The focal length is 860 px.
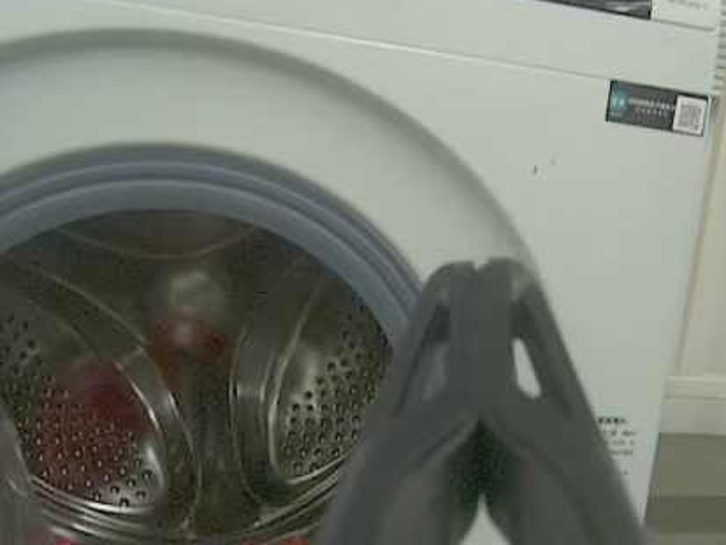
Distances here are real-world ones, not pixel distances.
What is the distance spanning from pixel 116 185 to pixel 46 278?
40.4 cm

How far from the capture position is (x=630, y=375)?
1.695 feet

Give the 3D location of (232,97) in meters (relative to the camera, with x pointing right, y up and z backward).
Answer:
(-0.068, 0.094, -0.467)

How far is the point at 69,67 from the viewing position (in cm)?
45.2

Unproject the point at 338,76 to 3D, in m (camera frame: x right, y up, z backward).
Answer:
(-0.012, 0.104, -0.456)

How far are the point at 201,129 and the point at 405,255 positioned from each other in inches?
5.26

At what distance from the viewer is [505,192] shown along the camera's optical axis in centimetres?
48.2

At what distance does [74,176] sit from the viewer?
469 millimetres

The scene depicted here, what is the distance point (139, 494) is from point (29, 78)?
56.0 cm

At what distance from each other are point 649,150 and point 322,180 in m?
0.192

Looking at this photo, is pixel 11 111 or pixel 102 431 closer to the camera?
pixel 11 111

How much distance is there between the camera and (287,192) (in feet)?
1.583

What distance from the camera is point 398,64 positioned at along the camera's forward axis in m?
0.458

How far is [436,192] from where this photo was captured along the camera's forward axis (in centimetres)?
49.3

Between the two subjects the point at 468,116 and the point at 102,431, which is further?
the point at 102,431

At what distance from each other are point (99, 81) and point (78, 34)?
27mm

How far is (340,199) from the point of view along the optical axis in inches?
19.26

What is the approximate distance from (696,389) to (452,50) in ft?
4.297

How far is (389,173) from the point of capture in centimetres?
48.7

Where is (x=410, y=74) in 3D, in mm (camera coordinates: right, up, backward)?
(27, 107, -461)

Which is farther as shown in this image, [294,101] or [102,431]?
[102,431]
